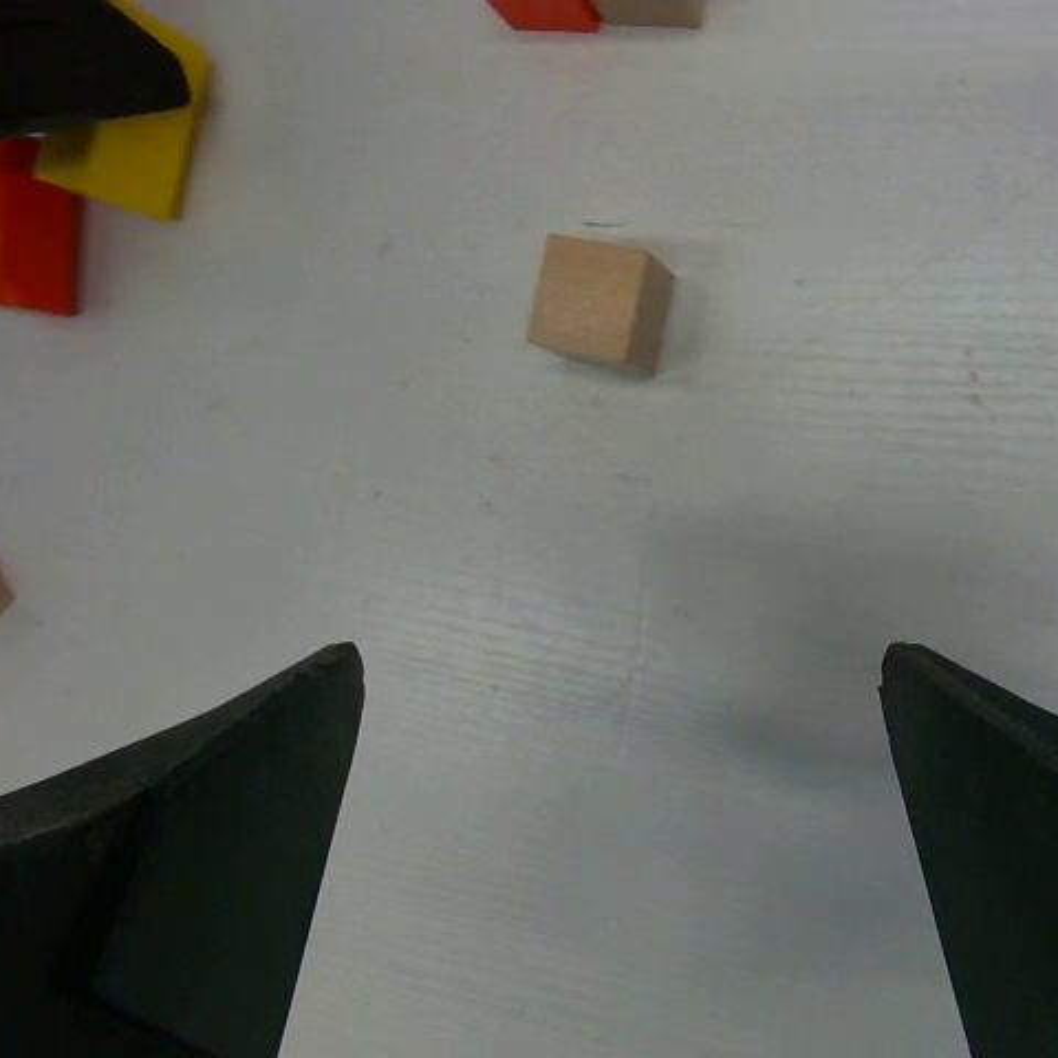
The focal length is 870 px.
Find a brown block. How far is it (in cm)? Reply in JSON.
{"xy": [605, 296], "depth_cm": 18.9}
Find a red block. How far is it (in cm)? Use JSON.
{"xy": [31, 219], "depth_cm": 25.7}
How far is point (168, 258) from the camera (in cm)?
25.8
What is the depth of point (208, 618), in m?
0.26
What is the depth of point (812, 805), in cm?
20.2
